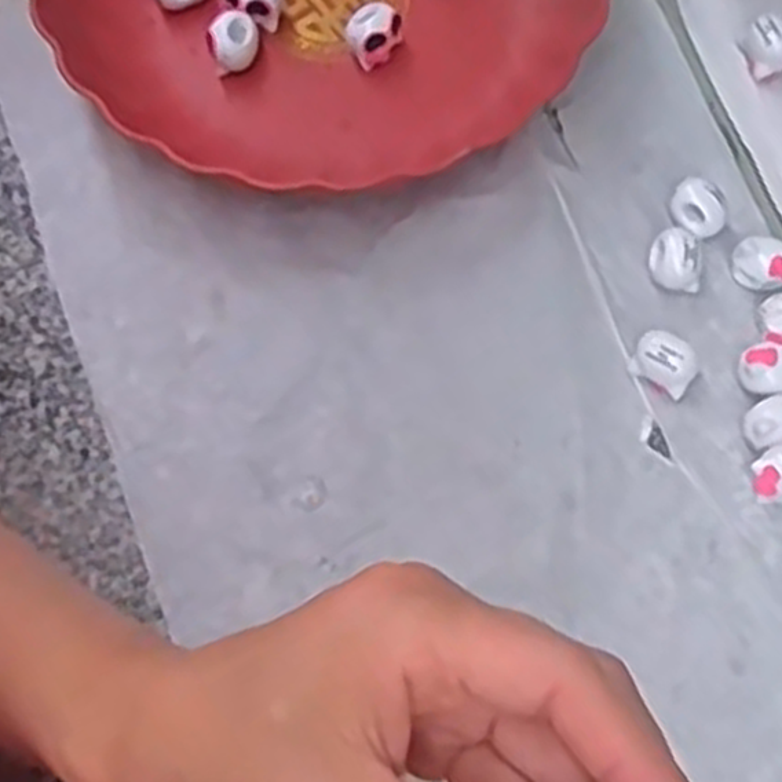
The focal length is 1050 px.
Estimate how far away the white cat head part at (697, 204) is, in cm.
44.6
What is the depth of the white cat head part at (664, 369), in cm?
42.7
